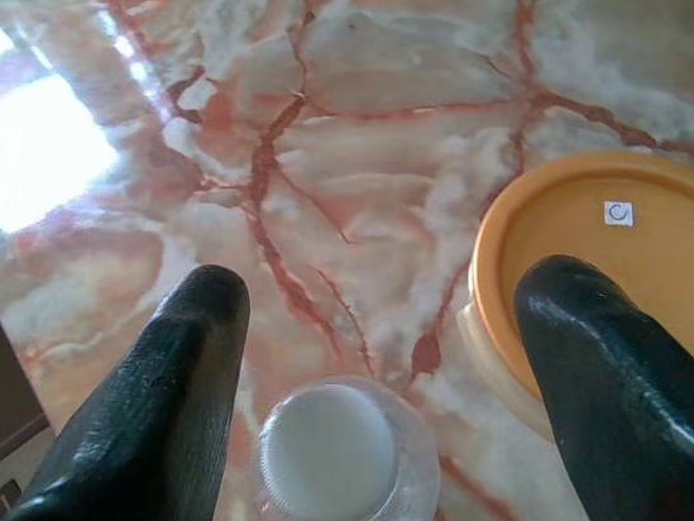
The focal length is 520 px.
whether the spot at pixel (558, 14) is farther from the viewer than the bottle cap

yes

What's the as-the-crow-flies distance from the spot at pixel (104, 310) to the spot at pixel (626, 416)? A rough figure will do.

26cm

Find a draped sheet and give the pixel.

There isn't a draped sheet in this view.

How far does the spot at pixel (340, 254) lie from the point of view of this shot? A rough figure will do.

27cm

